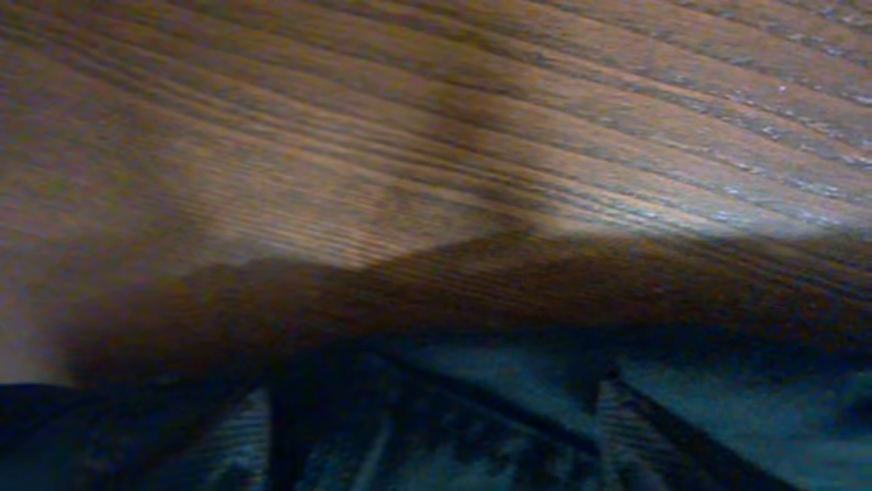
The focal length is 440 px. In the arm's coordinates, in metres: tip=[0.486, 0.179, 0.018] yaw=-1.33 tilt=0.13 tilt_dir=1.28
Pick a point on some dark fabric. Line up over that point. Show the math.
Dark fabric: at (450, 423)
Spot straight below the gripper: (433, 395)
Error right in the image: about 0.004 m
Error up in the image: about -0.005 m
Image right, in the arm's axes = (cos(yaw), sin(yaw)) = (cos(-1.33), sin(-1.33)) = (0.238, -0.971)
Image up, in the arm's axes = (-sin(yaw), cos(yaw)) = (0.971, 0.238)
Move = error right * image right + error up * image up = 0.004 * (0.238, -0.971) + (-0.005) * (0.971, 0.238) = (-0.004, -0.005) m
Goal = tip + move = (0.486, 0.179) + (-0.004, -0.005) = (0.482, 0.174) m
Length of the move = sqrt((-0.004)^2 + (-0.005)^2) = 0.006 m
Lined up before moving (within 0.02 m)? 0.006 < 0.02, so yes
